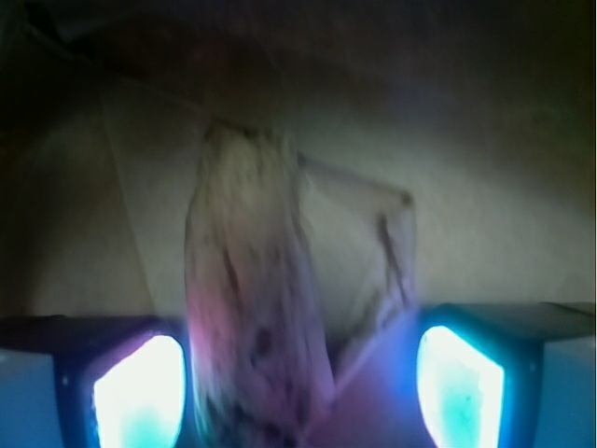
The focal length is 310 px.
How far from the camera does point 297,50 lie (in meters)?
0.07

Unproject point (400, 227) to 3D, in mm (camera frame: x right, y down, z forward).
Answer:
(25, 0, 66)

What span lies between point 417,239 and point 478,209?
14mm

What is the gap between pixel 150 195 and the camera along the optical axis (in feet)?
0.24

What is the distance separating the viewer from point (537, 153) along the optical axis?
0.205 feet

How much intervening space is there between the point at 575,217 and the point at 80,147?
11.8 centimetres

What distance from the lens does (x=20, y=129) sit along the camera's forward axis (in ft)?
0.26

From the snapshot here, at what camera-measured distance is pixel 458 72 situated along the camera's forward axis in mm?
66

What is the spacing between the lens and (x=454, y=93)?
0.219 feet

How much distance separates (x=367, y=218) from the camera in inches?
2.66

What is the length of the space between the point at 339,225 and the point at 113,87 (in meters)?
0.07

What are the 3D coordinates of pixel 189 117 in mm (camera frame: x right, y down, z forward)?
(-23, -28, 76)

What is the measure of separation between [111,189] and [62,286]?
0.03m

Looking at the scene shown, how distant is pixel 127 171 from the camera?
0.08 meters

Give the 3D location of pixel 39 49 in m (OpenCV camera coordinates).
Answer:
(-0.067, -0.049, 0.076)

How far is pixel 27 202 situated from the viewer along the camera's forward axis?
7.6 cm

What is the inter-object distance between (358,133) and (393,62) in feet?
0.06

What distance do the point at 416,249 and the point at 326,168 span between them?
27mm
